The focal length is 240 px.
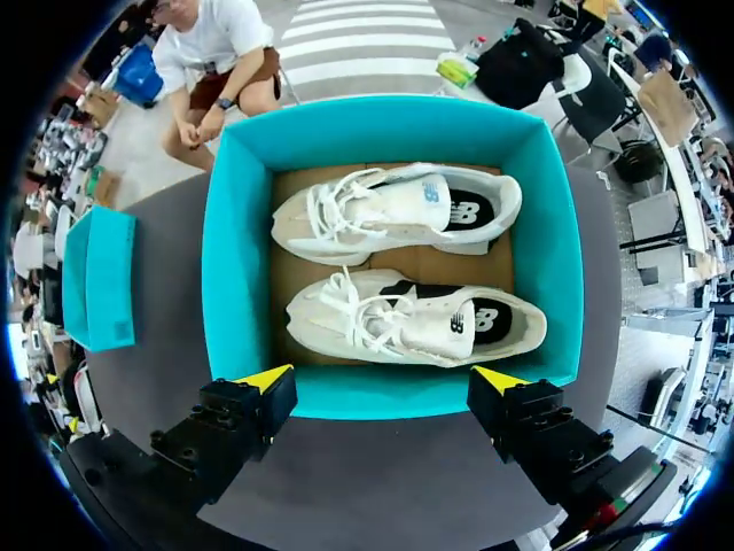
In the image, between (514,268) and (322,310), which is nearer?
(322,310)

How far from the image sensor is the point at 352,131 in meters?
0.239

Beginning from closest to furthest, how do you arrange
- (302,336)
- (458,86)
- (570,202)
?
(570,202), (302,336), (458,86)

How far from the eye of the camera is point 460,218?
27.4 cm

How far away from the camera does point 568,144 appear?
113.4cm

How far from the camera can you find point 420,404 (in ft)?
0.625

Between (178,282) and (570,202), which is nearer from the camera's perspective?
(570,202)

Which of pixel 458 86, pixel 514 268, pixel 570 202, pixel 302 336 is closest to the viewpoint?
pixel 570 202

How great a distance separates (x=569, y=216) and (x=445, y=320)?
0.565 feet

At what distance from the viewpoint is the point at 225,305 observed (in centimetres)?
21.0

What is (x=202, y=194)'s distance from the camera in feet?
1.064

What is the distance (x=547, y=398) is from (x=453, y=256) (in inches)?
10.49

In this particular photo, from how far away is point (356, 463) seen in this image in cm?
31.3

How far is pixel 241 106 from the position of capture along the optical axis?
0.598 m

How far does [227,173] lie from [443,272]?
0.294m

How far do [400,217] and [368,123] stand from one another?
11.9 centimetres

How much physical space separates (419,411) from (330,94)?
1616 millimetres

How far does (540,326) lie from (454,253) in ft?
0.504

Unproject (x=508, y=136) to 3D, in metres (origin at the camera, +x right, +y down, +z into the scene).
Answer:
(0.157, -0.183, 0.232)

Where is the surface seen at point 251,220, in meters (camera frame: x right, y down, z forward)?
(-0.165, -0.077, 0.265)

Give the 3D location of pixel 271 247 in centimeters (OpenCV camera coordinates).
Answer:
(-16.0, -5.0, 31.7)

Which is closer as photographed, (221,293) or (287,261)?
(221,293)

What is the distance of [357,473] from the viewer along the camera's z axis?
31.2 cm
